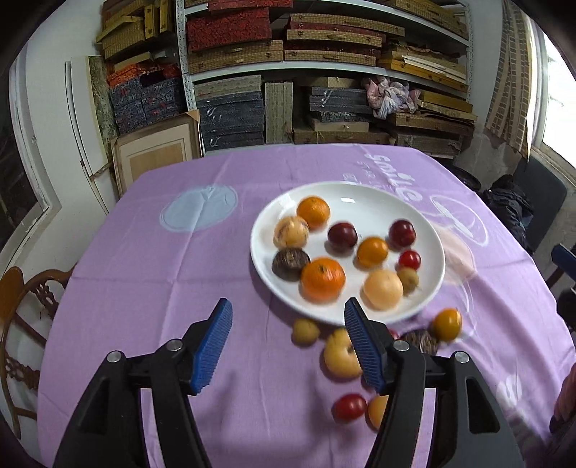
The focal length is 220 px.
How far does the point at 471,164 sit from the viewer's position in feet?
3.975

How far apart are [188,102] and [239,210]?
111.4 cm

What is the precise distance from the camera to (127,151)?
102.1 cm

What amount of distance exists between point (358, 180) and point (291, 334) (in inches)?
14.05

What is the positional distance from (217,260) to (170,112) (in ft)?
4.276

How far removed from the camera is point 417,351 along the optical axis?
68 mm

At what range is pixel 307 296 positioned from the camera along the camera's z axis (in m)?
0.238

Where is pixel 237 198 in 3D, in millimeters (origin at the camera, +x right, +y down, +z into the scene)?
(-99, -90, 411)

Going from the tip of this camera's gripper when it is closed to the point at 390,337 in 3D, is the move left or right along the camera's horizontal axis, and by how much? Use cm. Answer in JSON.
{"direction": "right", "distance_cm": 4.3}

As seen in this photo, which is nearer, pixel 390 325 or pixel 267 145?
pixel 390 325

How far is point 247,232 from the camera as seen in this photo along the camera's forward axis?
337 millimetres

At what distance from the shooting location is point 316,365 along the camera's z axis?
0.191m

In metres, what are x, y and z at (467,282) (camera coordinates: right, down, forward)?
(0.257, 0.054, 0.239)

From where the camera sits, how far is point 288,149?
597 millimetres

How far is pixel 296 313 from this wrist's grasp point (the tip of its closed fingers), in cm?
11.3

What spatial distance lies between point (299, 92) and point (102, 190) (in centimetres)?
142.3

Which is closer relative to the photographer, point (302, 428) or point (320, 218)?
point (302, 428)

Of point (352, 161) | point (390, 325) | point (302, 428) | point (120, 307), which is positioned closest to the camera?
point (302, 428)

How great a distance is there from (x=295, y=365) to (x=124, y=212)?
493mm

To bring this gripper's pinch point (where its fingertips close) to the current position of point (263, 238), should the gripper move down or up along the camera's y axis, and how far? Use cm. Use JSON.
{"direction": "up", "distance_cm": 4.3}

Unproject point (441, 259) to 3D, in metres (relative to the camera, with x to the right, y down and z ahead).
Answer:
(0.193, 0.018, 0.232)

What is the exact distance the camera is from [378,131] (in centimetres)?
121.2

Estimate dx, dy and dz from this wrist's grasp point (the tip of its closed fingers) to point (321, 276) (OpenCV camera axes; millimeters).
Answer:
(32, -4, 85)

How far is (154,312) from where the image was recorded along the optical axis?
0.234 m

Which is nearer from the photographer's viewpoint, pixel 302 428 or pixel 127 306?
pixel 302 428

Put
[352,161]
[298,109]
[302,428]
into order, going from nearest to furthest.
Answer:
[302,428] → [352,161] → [298,109]

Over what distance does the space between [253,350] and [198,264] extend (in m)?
0.148
